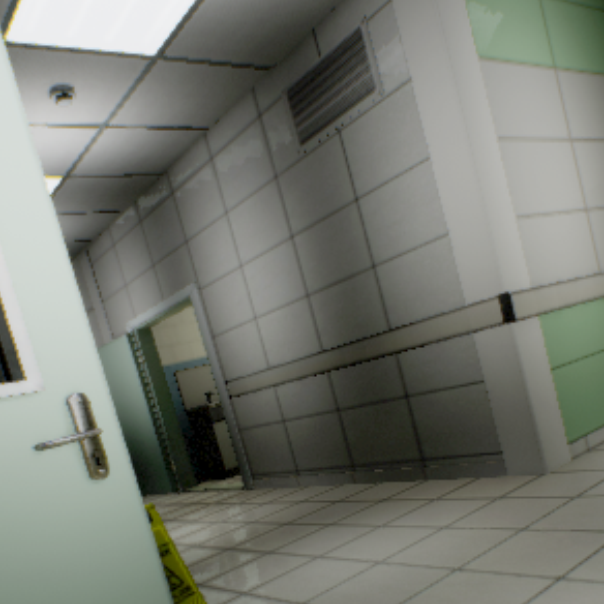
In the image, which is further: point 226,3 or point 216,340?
point 216,340

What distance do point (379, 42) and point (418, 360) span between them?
207cm

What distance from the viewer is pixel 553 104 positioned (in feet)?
16.2

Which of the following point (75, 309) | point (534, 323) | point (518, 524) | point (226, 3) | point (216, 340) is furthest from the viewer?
point (216, 340)

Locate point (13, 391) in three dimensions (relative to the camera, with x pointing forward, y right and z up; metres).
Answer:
(1.50, -0.65, -0.21)

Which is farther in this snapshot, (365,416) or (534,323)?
(365,416)

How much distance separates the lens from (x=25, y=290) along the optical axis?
1.65 metres

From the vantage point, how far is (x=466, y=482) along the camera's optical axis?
14.1 feet

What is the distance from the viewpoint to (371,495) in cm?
474

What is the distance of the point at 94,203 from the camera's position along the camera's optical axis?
24.1ft

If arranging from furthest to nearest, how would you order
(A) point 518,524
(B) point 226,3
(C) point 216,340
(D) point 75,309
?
(C) point 216,340 → (B) point 226,3 → (A) point 518,524 → (D) point 75,309

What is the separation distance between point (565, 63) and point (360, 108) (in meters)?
1.57

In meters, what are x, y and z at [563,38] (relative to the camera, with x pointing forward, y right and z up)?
(5.21, 1.89, 1.81)

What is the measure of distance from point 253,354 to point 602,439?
321 centimetres

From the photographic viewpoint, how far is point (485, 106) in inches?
173

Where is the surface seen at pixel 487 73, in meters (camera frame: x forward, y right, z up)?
(4.53, 1.17, 1.37)

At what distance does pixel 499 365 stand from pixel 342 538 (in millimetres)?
1485

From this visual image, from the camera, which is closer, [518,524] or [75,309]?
[75,309]

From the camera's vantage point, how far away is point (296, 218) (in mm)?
5564

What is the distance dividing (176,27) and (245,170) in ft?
4.94

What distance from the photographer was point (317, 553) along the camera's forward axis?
139 inches

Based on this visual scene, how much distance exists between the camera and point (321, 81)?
5.14 meters

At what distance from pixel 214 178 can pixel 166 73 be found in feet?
4.44
